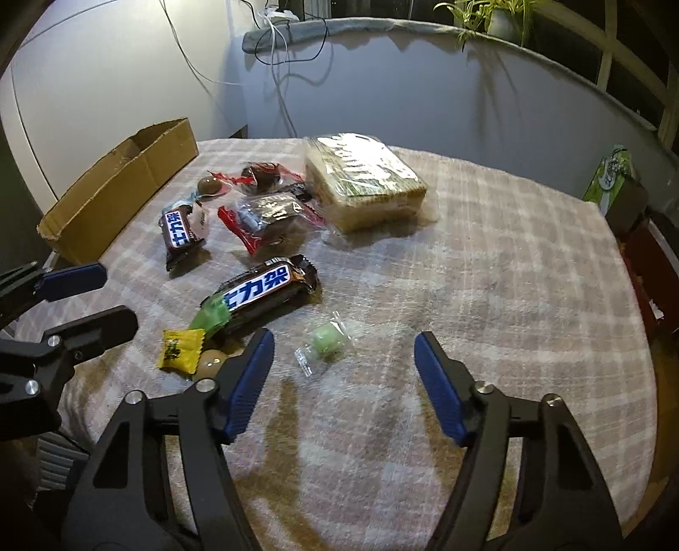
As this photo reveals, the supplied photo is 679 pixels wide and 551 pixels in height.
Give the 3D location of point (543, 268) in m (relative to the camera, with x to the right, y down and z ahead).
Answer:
(0.174, 0.001, 0.176)

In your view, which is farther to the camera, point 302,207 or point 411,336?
point 302,207

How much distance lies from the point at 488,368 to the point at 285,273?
14.0 centimetres

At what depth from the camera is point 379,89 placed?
0.562 m

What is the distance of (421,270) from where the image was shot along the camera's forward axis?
0.182 meters

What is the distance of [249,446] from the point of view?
0.110 meters

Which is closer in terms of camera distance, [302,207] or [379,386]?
[379,386]

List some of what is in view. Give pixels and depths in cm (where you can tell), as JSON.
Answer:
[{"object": "green carton", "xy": [611, 180]}, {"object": "wrapped wafer pack", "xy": [364, 178], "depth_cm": 20.1}, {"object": "brown round sweet", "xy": [210, 185], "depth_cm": 24.9}, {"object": "small green candy", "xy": [324, 341], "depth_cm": 14.0}]

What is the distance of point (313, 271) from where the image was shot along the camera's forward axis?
0.173m

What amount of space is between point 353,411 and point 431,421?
4.3 centimetres

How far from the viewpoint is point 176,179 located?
0.288 metres

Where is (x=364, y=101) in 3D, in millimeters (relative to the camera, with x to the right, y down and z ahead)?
(63, -447, 600)

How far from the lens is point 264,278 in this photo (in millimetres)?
159

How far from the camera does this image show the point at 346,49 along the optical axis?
49.5cm

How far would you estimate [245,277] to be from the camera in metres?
0.159

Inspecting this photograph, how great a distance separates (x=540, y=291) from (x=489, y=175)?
164 millimetres

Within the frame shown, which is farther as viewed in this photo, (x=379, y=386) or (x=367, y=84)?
(x=367, y=84)

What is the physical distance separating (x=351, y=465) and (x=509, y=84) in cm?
76.5
